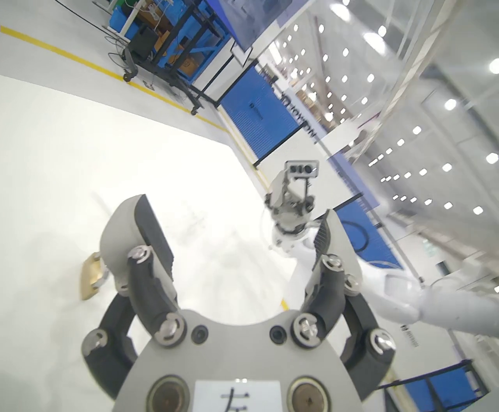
How long is the padlock, as best you can tell? Answer in centimetres.
Answer: 4.6 cm
Say the depth of the padlock. Answer in centimetres.
Answer: 19.2 cm
